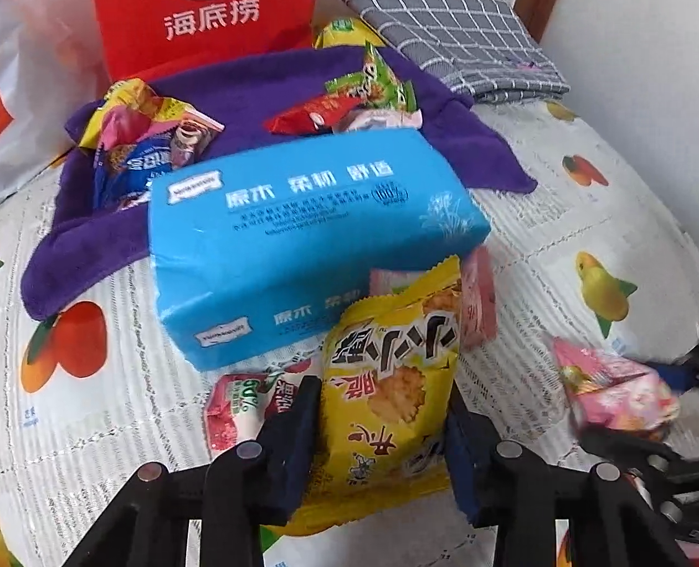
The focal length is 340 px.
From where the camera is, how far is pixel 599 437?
0.121 m

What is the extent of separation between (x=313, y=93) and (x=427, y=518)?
0.355 m

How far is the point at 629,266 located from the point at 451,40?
35.4 cm

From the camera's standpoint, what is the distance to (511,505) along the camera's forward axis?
0.055 m

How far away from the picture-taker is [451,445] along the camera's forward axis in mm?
89

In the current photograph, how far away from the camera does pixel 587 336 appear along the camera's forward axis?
18.4 centimetres

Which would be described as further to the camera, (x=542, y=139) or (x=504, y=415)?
(x=542, y=139)

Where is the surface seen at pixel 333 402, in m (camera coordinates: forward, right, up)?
(0.099, -0.005, -0.036)

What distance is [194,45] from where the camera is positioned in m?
0.257

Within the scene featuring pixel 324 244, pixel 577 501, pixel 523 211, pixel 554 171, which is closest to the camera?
pixel 577 501

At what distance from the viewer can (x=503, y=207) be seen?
243 millimetres

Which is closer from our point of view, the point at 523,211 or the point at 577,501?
the point at 577,501

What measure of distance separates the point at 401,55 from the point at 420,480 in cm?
39.4

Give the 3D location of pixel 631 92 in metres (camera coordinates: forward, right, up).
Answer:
(0.372, 0.484, 0.352)

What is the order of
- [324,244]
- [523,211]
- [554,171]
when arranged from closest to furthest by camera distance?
[324,244], [523,211], [554,171]

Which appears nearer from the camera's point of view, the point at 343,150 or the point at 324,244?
the point at 324,244

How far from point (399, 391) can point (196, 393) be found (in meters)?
0.109

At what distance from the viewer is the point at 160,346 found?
162 mm

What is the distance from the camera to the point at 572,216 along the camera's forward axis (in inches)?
9.84

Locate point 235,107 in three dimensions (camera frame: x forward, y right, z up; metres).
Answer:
(0.284, -0.113, 0.170)

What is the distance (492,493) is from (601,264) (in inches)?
9.73

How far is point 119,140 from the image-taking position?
200 mm

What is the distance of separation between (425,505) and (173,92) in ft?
1.291
